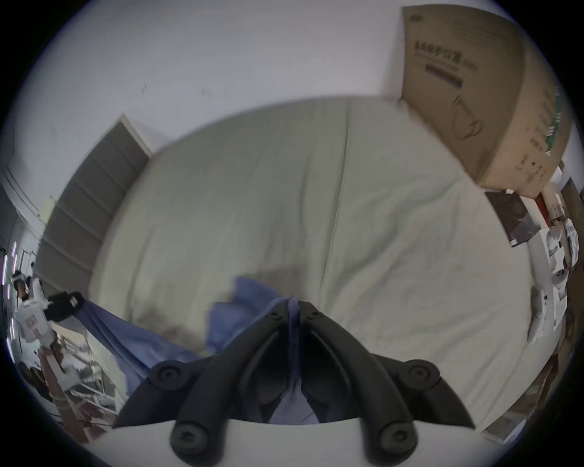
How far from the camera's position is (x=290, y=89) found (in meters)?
0.612

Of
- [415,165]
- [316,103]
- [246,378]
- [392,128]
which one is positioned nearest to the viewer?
[246,378]

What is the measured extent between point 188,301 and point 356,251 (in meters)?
0.319

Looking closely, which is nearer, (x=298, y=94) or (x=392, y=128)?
(x=392, y=128)

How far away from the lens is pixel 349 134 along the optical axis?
41.6cm

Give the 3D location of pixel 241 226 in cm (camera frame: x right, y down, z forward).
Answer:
(-9.9, -1.5, 33.2)

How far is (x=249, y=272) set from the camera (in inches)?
11.11

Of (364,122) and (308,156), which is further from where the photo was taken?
(364,122)

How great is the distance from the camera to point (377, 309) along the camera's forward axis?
0.703 feet

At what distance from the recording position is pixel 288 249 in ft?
0.946

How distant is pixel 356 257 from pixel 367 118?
0.493 metres

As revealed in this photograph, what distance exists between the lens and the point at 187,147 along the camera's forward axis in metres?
0.632

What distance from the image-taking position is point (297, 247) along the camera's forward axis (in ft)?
0.937

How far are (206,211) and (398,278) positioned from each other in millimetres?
415

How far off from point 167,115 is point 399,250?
1193mm

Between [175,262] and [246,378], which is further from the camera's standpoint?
[175,262]

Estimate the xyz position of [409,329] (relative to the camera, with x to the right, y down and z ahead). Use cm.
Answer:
(17.1, 13.9, 18.7)

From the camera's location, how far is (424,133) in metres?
0.383

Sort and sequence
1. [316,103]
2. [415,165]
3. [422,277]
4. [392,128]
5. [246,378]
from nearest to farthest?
[246,378], [422,277], [415,165], [392,128], [316,103]

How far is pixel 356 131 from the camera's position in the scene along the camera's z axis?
0.421m

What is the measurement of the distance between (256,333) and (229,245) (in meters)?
0.266

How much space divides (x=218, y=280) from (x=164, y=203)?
0.370 metres

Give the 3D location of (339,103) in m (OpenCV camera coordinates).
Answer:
(0.192, -0.523, 0.548)
